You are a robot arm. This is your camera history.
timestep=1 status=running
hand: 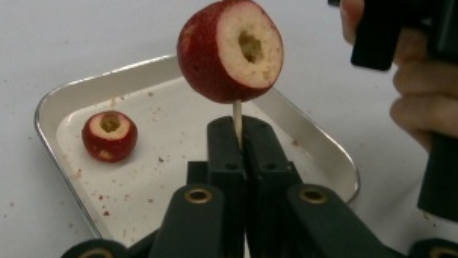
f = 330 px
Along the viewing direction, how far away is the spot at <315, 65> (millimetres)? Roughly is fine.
312 mm
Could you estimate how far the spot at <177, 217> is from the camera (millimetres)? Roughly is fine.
62 mm
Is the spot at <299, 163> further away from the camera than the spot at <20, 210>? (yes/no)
Yes
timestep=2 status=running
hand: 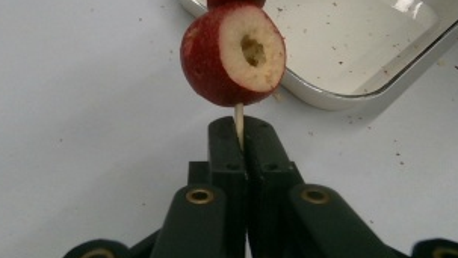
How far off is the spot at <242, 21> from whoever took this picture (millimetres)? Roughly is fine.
77 mm
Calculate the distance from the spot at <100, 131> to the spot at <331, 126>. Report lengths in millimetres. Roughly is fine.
113 mm
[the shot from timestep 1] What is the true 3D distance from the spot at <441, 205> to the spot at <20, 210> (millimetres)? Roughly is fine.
184 mm
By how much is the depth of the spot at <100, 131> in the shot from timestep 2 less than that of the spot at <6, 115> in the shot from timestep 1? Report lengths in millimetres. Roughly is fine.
33 mm
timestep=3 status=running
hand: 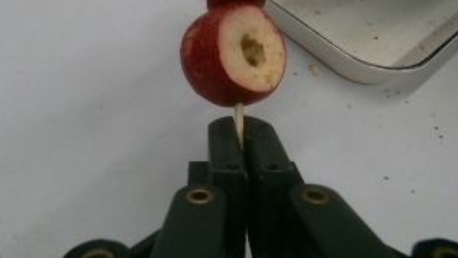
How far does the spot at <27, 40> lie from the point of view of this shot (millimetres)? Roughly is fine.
164 mm
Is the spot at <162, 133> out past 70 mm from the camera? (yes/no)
Yes
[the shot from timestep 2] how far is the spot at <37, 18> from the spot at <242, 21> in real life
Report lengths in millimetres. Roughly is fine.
170 mm
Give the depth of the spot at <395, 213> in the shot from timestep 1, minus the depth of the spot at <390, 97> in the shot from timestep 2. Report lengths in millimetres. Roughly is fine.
29 mm
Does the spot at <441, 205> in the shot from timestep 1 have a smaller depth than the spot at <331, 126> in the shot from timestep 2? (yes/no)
Yes
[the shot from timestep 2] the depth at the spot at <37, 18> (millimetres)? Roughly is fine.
189 mm
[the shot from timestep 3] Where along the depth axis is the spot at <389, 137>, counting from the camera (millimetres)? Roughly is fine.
158 mm
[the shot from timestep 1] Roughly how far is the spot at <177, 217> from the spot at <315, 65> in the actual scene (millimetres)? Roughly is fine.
277 mm
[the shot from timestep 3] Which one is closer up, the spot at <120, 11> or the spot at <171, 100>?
The spot at <171, 100>
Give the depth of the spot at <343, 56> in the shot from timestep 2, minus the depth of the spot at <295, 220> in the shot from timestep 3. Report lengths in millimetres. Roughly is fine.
128 mm
